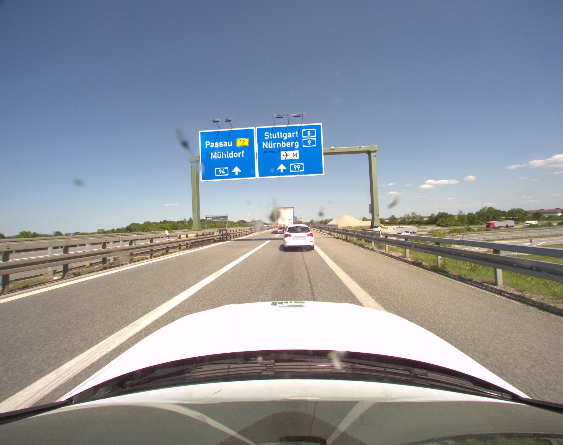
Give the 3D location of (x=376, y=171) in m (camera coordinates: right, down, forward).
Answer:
(7.17, -3.90, 16.66)

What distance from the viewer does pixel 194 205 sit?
17.2m

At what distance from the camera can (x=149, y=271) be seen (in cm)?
704

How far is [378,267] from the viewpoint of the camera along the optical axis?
6.96m

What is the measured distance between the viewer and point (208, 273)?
6.66 m

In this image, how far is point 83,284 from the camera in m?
5.63

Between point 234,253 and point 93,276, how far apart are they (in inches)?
218

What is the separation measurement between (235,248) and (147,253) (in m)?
4.62

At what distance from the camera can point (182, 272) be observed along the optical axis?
6774mm

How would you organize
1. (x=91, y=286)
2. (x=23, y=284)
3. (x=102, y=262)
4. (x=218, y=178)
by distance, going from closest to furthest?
(x=91, y=286), (x=23, y=284), (x=102, y=262), (x=218, y=178)

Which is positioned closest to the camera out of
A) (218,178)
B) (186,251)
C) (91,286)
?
(91,286)

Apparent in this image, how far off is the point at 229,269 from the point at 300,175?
11446 mm

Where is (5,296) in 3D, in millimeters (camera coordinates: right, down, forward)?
(-6583, 1744, 4947)

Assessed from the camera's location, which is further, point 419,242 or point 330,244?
point 330,244

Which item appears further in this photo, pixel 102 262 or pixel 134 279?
pixel 102 262

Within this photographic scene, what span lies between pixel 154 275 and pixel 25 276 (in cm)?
594

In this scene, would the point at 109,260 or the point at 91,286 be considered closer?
the point at 91,286

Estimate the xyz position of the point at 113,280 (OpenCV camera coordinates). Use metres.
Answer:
(-4.92, 1.66, 6.03)

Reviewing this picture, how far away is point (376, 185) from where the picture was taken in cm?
1665

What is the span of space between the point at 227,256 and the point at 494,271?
9426mm

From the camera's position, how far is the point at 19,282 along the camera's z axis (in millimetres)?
6737

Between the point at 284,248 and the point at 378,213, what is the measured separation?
9.39 metres

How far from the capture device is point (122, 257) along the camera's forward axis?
35.2 ft
